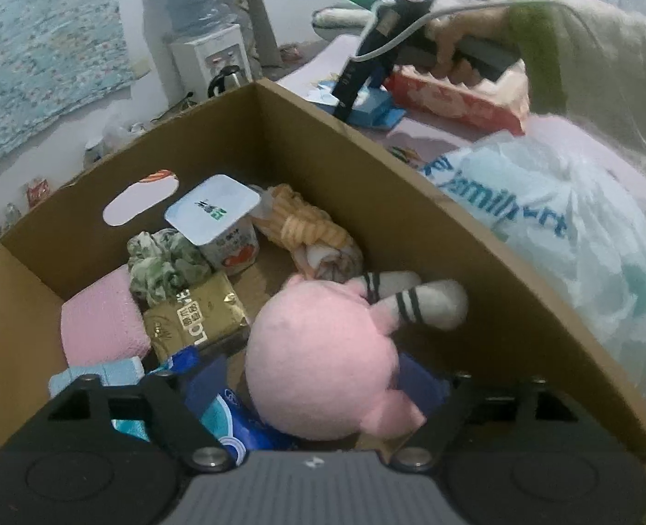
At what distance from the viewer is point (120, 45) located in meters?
1.148

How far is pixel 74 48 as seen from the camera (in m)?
0.986

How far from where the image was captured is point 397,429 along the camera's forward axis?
0.478 feet

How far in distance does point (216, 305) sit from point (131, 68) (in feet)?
5.322

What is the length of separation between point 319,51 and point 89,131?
4.404 ft

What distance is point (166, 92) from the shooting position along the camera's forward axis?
1490 mm

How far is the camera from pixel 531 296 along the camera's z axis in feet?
0.426

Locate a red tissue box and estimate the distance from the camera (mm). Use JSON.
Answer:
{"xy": [461, 99], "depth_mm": 366}

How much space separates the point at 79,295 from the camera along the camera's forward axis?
0.263 metres

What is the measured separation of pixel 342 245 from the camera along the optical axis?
24.5cm

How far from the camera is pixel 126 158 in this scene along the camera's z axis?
25.2 cm

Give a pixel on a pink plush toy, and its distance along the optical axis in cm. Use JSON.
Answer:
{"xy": [323, 358], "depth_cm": 15.6}

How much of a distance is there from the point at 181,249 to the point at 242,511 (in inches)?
10.19

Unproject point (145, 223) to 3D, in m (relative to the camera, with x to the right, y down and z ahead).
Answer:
(-0.170, -0.039, 0.300)

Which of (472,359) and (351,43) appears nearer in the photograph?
(472,359)

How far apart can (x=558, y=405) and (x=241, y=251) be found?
25.0 cm

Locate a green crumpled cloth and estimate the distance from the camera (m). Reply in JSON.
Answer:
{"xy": [161, 265], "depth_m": 0.260}

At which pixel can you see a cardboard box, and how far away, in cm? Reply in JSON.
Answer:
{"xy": [356, 155], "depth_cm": 20.4}

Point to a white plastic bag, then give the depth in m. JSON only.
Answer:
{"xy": [563, 247], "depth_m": 0.147}

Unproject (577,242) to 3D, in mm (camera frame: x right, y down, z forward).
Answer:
(133, -12, 145)

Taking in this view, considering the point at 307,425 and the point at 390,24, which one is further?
the point at 390,24

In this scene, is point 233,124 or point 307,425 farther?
point 233,124

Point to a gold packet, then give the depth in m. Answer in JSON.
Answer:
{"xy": [193, 316], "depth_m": 0.235}
